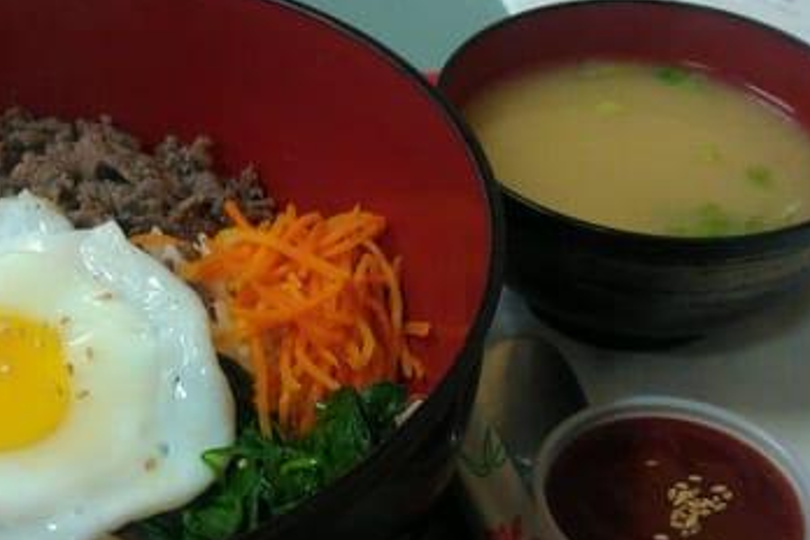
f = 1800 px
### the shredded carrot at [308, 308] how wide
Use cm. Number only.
5.5

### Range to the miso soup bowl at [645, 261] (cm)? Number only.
41.1

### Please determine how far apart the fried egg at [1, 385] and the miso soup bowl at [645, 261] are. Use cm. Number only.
14.9

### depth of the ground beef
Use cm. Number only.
46.1

